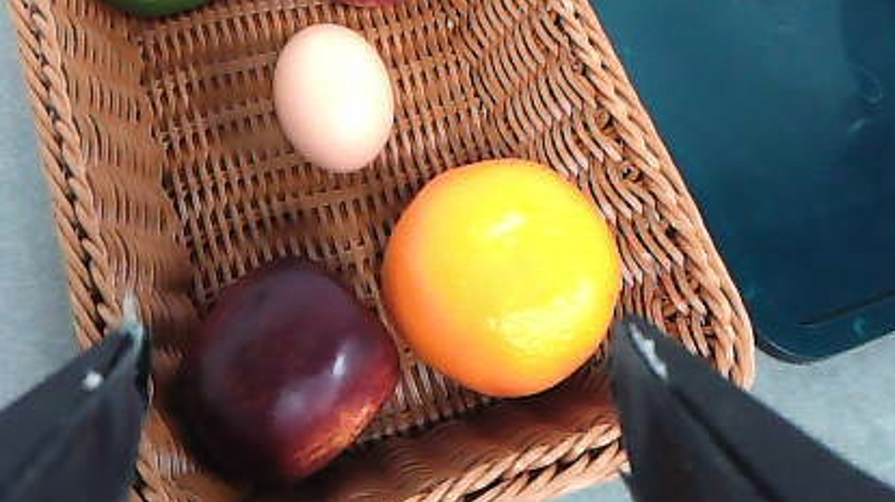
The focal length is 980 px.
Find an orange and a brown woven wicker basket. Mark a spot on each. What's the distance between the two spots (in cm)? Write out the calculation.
Orange: at (500, 265), depth ≈ 30.2 cm
Brown woven wicker basket: at (182, 189), depth ≈ 37.1 cm
Difference in the image plane ≈ 11.4 cm
Depth difference = 37.1 - 30.2 = 6.9 cm
Total distance = √(difference in the image plane² + depth difference²) = √(11.4² + 6.9²) = 13.3 cm
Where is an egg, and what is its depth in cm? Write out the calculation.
Pixel: (331, 87)
Edges: (332, 24), (332, 172)
Size in the image = 172 - 24 = 148 px
Physical size ≈ 5.5 cm
Depth = focal length × physical size / size in the image = 980 × 5.5 / 148 = 36.4 cm
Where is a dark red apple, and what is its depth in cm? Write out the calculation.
Pixel: (292, 364)
Edges: (208, 459), (349, 295)
Size in the image = √((349 - 208)² + (459 - 295)²) = 216 px
Physical size ≈ 6.3 cm
Depth = focal length × physical size / size in the image = 980 × 6.3 / 216 = 28.6 cm
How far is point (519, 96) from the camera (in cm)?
37.9
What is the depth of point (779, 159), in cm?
40.5
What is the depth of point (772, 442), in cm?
9.3
